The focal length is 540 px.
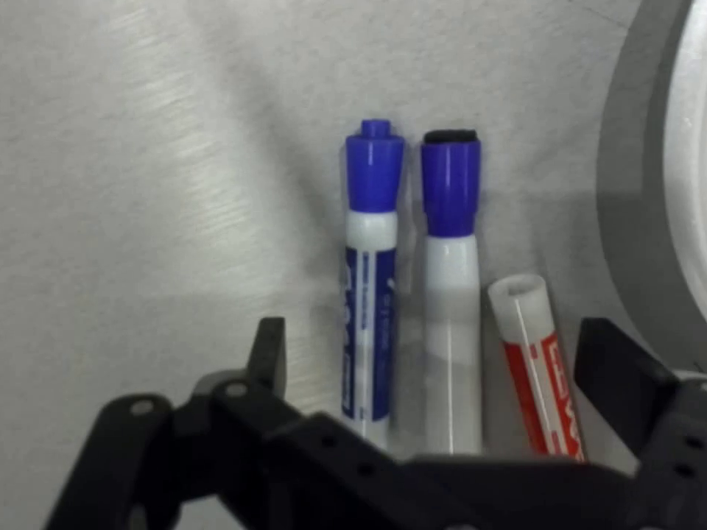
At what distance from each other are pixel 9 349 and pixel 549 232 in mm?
208

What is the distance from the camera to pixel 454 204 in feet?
0.559

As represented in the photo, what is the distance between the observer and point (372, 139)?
160 millimetres

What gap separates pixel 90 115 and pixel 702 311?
0.211 metres

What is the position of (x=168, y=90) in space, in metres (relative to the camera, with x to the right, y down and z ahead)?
(-0.061, -0.057, 0.175)

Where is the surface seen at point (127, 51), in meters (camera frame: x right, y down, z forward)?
(-0.073, -0.069, 0.171)

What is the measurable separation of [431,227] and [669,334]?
98 mm

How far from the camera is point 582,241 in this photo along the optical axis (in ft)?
0.624

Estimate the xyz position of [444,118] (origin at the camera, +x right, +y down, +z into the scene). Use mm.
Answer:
(29, -48, 177)

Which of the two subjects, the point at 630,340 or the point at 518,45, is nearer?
the point at 630,340

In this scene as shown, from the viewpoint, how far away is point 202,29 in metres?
0.169

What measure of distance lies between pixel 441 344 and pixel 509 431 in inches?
2.14

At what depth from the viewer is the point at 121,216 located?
188 mm

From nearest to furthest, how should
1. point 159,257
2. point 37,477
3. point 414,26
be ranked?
point 414,26 < point 159,257 < point 37,477

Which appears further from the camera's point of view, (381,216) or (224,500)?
(381,216)

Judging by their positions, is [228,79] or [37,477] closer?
[228,79]

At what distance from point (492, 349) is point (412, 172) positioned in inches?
2.89

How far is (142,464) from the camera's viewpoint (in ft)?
0.299

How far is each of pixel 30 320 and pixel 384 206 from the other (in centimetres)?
14.3

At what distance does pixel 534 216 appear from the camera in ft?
0.615

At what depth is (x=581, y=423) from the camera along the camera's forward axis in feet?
0.702

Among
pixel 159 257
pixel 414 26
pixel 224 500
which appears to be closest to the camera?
pixel 224 500

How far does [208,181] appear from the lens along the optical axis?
0.184m
